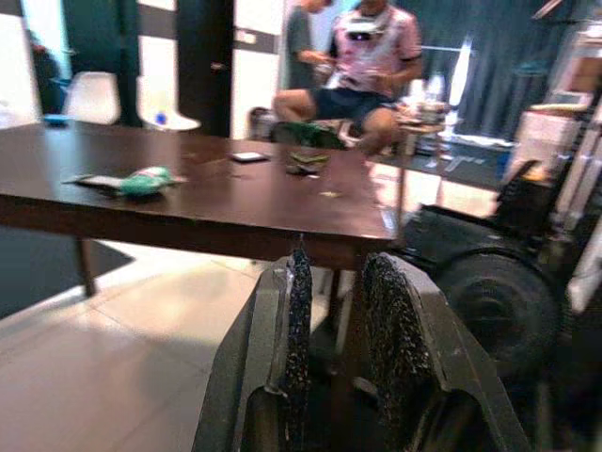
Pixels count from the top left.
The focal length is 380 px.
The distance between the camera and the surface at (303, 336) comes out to 79 mm.
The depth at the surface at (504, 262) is 807 mm.
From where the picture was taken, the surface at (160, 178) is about 703 mm away.
